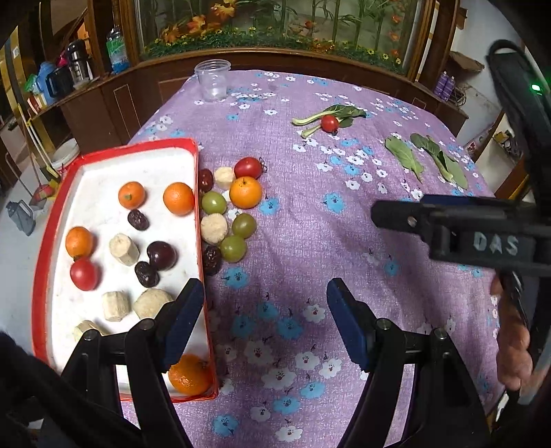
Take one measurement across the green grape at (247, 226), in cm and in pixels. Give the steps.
Actual size ≈ 2.4 cm
Edges: (233, 221), (255, 229)
Size in pixels = √((255 - 233)² + (229 - 221)²) = 23 px
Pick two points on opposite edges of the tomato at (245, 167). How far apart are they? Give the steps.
Actual size ≈ 3.5 cm
Edges: (234, 167), (263, 168)
Size in pixels = √((263 - 234)² + (168 - 167)²) = 29 px
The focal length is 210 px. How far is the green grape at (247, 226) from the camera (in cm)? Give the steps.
Depth = focal length × actual size / size in pixels = 210 × 2.4 / 23 = 21.9 cm
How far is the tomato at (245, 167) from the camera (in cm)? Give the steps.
Depth = focal length × actual size / size in pixels = 210 × 3.5 / 29 = 25.3 cm
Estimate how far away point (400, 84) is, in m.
0.980
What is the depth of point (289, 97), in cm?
42.0
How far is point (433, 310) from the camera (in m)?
0.174
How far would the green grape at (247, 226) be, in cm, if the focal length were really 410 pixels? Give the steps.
Depth = focal length × actual size / size in pixels = 410 × 2.4 / 23 = 42.8 cm
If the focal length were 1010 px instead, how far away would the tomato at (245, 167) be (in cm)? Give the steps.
Depth = focal length × actual size / size in pixels = 1010 × 3.5 / 29 = 121.9 cm
